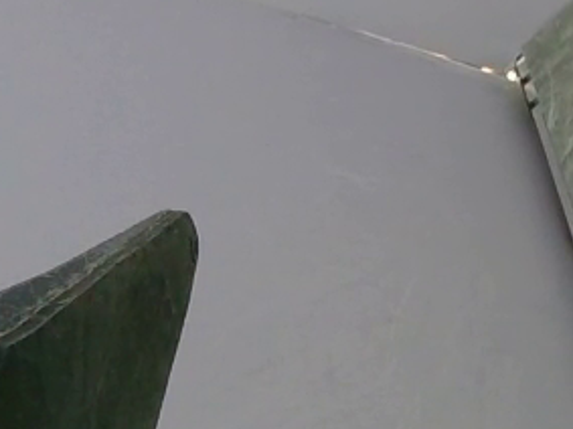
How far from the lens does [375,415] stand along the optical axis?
52.2 cm

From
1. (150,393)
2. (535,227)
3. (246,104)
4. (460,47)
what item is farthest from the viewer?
(460,47)

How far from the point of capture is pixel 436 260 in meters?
0.614

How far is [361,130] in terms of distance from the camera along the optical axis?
0.644 meters

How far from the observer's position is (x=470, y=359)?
0.582m

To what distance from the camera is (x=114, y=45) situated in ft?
1.850

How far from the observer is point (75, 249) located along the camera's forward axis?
0.478m

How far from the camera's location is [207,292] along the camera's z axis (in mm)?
506

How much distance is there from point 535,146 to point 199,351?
1.404 ft

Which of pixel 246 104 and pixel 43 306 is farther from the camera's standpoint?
pixel 246 104

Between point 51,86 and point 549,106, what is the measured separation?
434 mm

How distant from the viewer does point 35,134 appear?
50.2 centimetres

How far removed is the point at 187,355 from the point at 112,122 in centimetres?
16.0

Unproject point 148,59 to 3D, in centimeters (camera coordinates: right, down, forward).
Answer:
(-9.5, -11.0, 57.3)

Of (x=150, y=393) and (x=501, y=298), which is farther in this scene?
(x=501, y=298)

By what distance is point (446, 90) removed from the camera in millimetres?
731

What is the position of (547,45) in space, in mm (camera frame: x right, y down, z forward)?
(249, -161, 722)

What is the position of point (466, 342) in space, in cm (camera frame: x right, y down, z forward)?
(13.5, 9.6, 58.9)

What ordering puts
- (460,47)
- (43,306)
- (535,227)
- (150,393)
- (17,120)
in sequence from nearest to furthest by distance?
(43,306)
(150,393)
(17,120)
(535,227)
(460,47)

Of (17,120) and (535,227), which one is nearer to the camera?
(17,120)

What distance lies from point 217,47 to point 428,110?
7.98 inches

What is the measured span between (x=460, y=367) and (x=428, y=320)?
4.0 cm

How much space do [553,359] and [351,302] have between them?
0.190 meters
